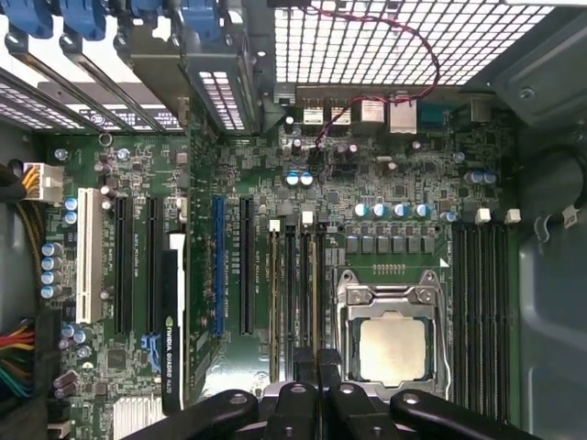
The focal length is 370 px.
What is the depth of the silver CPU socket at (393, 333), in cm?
24.9
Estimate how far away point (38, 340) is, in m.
0.216
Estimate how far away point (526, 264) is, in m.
0.247
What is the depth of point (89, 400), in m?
0.238
